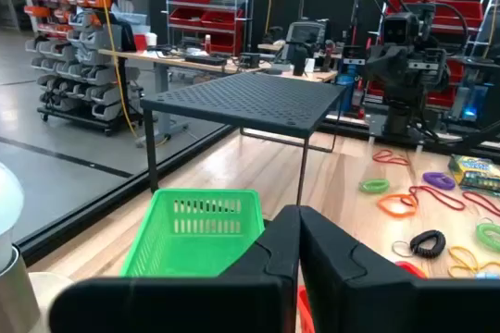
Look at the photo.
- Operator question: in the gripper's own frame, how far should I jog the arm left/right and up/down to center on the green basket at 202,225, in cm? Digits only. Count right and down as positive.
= (-9, 12)
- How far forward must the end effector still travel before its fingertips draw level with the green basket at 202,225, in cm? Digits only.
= 21
